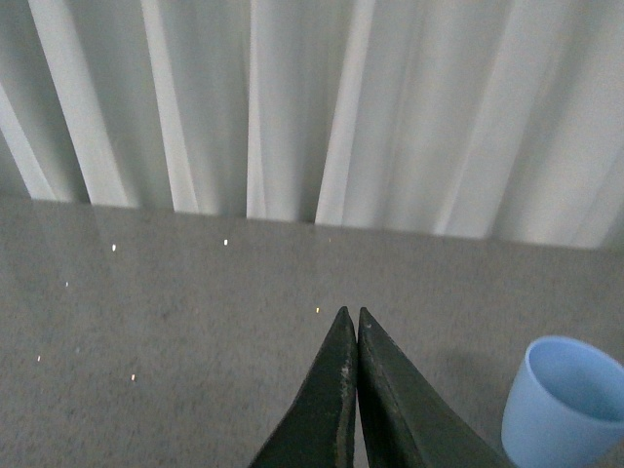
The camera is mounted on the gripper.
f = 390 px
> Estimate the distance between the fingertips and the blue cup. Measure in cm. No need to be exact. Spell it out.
Twenty-six centimetres.
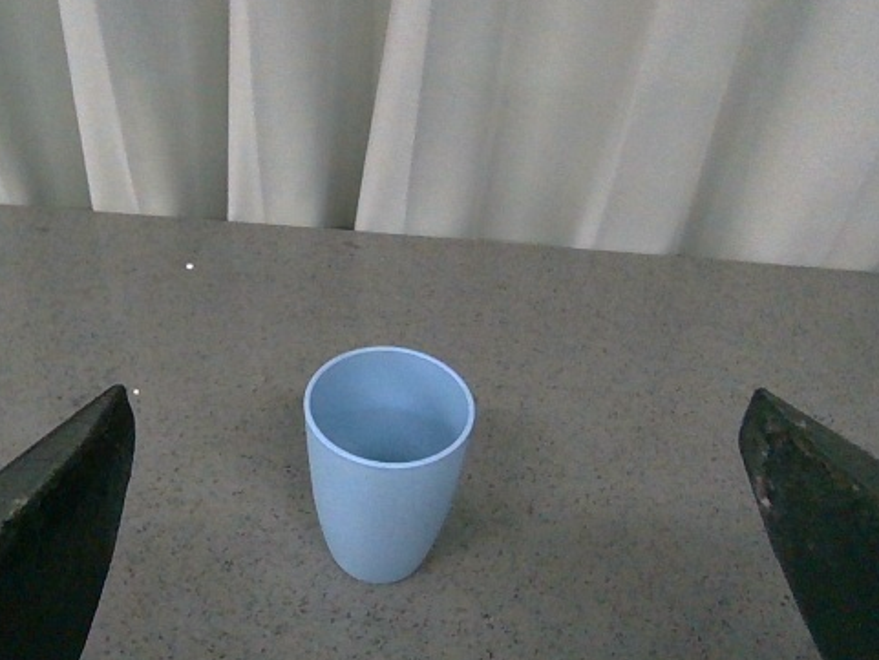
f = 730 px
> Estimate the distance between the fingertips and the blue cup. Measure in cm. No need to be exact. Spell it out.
Twenty-nine centimetres.
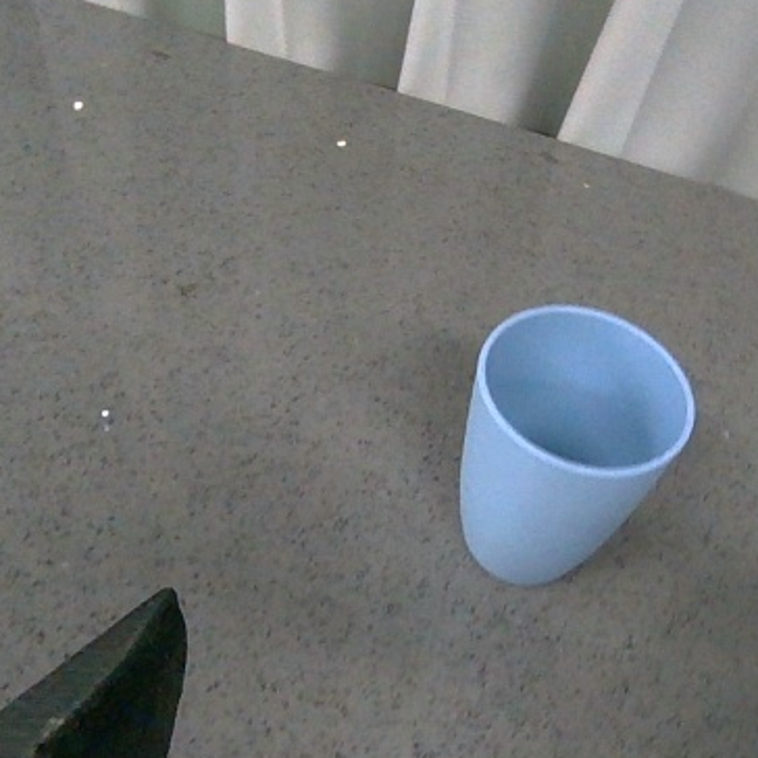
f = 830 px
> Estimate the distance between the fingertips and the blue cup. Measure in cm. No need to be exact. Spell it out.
Twenty-five centimetres.
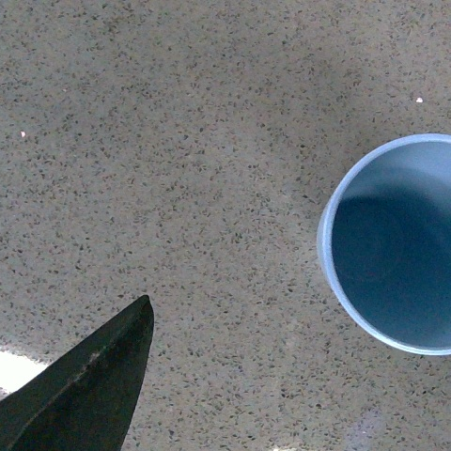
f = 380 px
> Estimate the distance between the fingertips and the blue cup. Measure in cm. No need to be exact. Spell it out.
Twelve centimetres.
